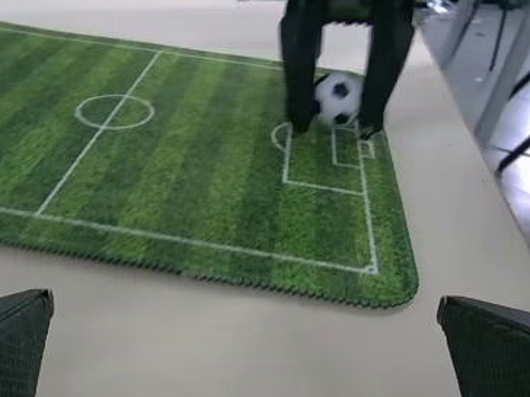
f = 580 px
How wide is the soccer ball from the gripper's point of view in cm? 2
Distance of the soccer ball from the lens in cm? 24
